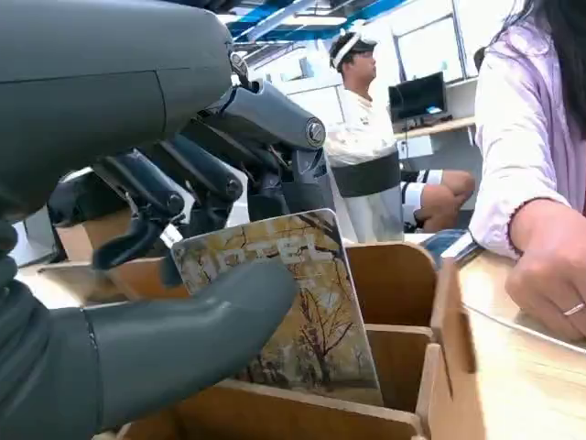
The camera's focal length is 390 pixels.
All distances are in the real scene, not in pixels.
**Question:** Distance of the point at [583, 316] relative to the point at [513, 216]?
**Answer:** Approx. 143 mm.

**Question:** Please report the distance between the lens and the point at [513, 216].
**Answer:** Approx. 375 mm.

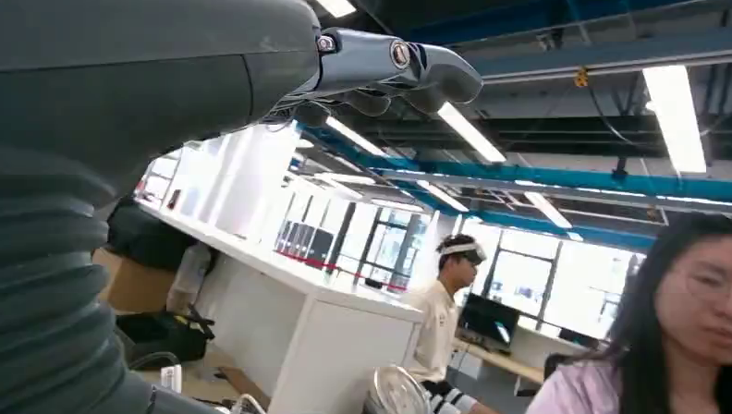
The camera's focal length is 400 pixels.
**Question:** Distance of the point at [675, 383] relative to the point at [646, 382]?
**Answer:** Approx. 39 mm.

**Question:** Please report the distance between the lens and the point at [548, 407].
**Answer:** Approx. 567 mm.

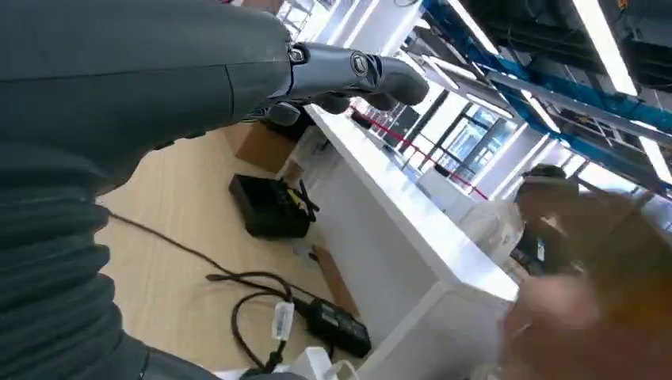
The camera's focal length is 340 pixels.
**Question:** Distance of the point at [292, 130] relative to the point at [267, 332]?
**Answer:** Approx. 606 mm.

**Question:** Please report the distance between the lens and the point at [276, 131].
**Answer:** Approx. 946 mm.

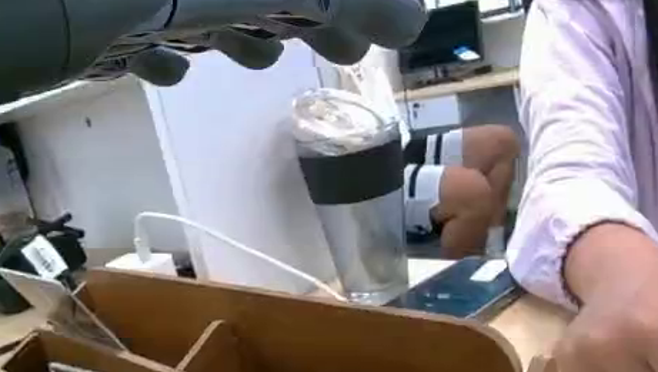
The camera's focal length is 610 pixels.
**Question:** Distance of the point at [494, 272] relative to the point at [538, 237]?
**Answer:** Approx. 67 mm.

**Question:** Please report the distance between the lens and the point at [494, 272].
**Answer:** Approx. 491 mm.

